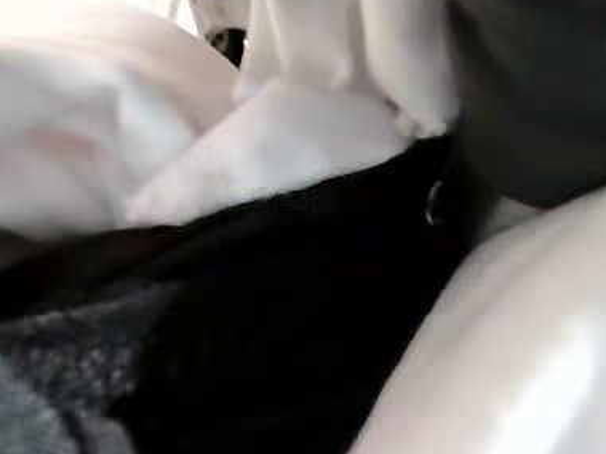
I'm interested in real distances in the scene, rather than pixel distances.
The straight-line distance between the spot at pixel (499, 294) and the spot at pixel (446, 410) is 1.9 centimeters.
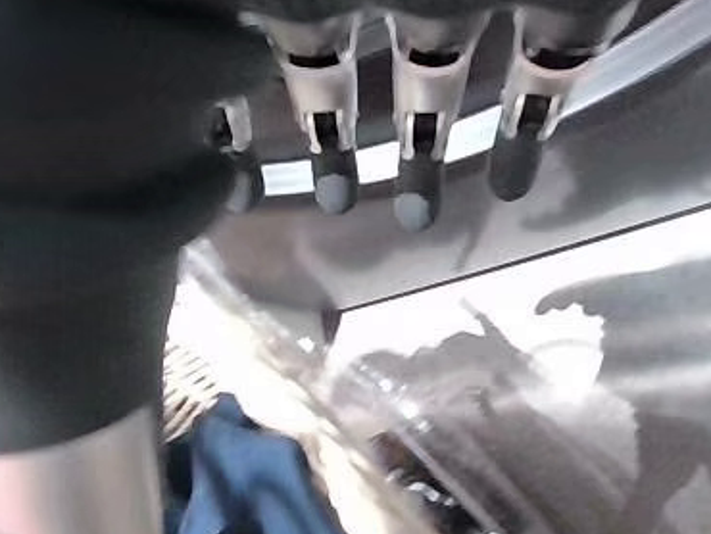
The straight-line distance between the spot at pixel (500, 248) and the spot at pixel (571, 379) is 13.5 centimeters.
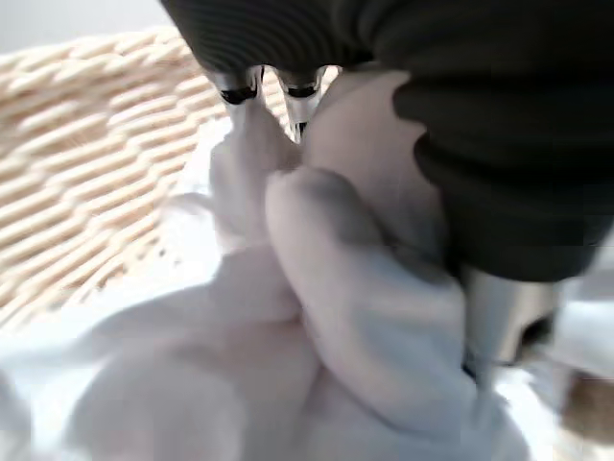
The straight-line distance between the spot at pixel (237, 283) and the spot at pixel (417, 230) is 5.0 centimeters.
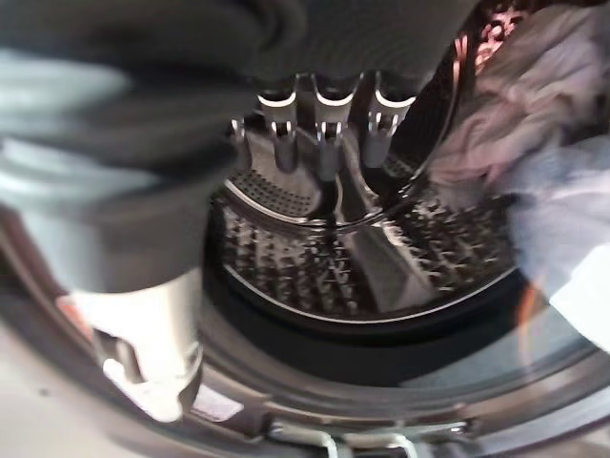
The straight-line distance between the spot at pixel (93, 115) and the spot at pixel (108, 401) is 17.3 centimeters.
